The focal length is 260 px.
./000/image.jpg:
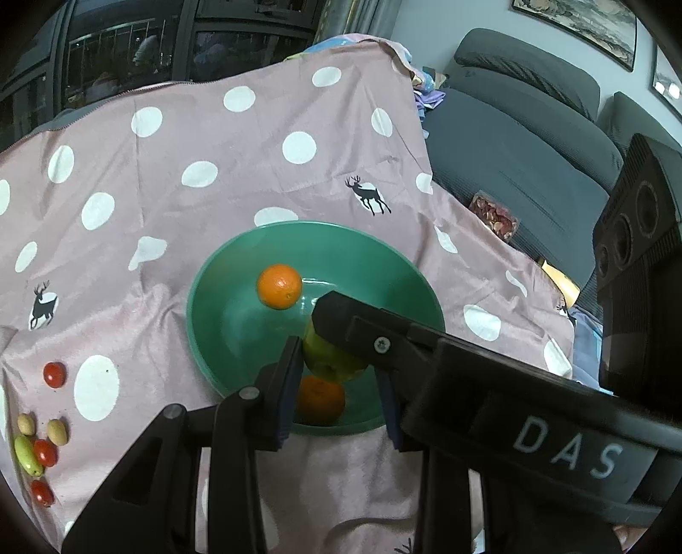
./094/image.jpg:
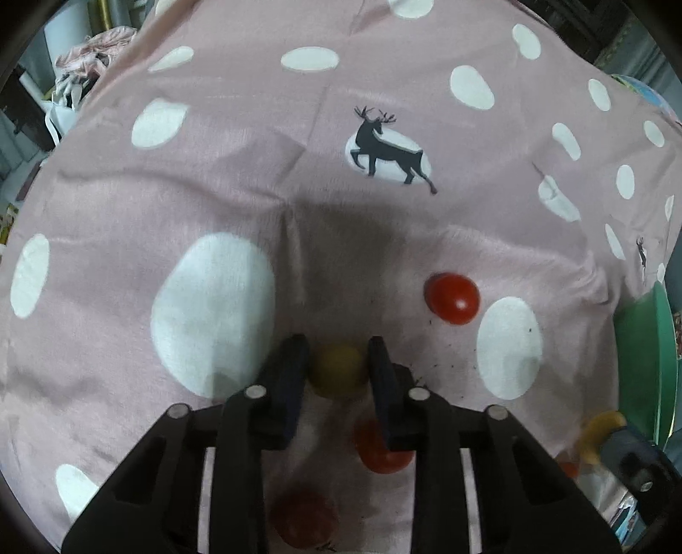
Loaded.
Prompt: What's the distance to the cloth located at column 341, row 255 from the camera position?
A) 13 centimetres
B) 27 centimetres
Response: A) 13 centimetres

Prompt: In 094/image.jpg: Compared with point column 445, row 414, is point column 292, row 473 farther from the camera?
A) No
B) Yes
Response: B) Yes

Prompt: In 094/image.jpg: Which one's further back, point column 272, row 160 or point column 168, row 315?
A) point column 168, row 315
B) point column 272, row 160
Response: B) point column 272, row 160

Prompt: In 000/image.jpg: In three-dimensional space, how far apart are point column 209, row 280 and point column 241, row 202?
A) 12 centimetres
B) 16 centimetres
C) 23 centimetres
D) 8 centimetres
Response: C) 23 centimetres

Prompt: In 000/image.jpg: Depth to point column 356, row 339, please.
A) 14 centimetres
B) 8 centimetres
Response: B) 8 centimetres

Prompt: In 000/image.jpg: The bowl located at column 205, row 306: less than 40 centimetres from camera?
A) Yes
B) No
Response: A) Yes

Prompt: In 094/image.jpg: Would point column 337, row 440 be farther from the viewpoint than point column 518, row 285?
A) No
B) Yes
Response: A) No

